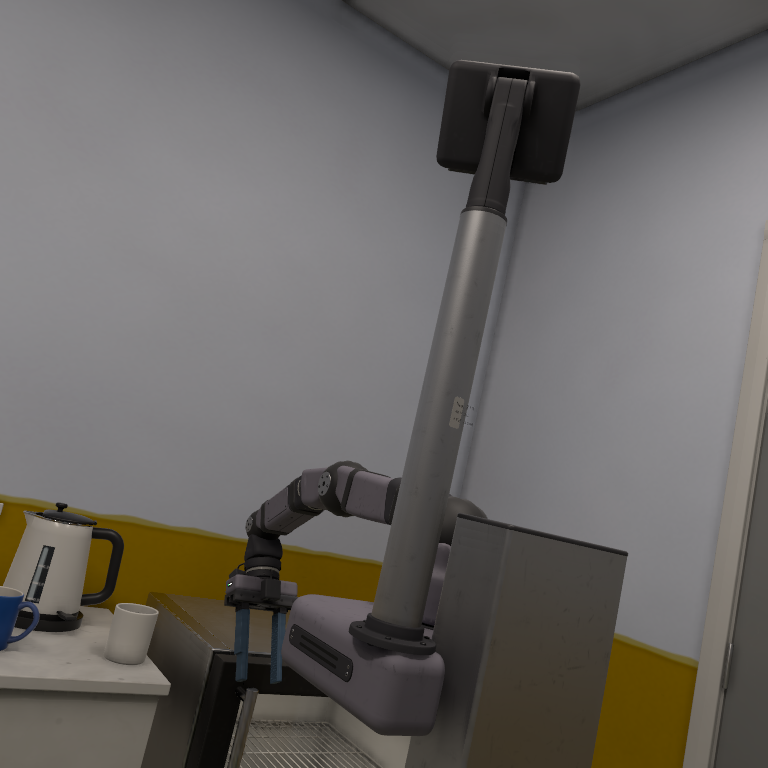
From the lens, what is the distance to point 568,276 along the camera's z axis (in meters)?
2.178

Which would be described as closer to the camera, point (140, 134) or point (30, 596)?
point (30, 596)

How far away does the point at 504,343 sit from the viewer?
2.339 m

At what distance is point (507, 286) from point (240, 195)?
0.958m

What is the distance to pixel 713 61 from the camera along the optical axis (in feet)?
6.373

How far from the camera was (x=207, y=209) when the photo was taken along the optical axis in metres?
1.865

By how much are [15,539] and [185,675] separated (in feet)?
1.765

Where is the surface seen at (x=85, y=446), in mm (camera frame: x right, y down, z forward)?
(-712, 149, 1699)

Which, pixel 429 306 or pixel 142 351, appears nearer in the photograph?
pixel 142 351

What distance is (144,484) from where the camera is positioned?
1.773 metres

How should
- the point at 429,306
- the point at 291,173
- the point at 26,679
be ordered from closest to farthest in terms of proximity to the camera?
the point at 26,679 < the point at 291,173 < the point at 429,306

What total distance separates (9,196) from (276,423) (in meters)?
0.845

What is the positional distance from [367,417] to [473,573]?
1.405 m

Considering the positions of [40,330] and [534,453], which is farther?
[534,453]

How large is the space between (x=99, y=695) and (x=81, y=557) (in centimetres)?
34.1

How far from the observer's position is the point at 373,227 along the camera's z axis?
2142 millimetres

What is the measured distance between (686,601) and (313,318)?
46.76 inches

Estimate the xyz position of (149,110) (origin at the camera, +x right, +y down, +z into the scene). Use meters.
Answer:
(-0.587, -0.685, 1.786)

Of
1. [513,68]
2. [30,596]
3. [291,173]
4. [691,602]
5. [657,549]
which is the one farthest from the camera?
[291,173]

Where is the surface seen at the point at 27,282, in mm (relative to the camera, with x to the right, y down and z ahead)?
(-817, -233, 1634)

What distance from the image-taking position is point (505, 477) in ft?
7.101

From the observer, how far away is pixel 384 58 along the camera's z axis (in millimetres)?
2167

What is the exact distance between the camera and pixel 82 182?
1700 mm
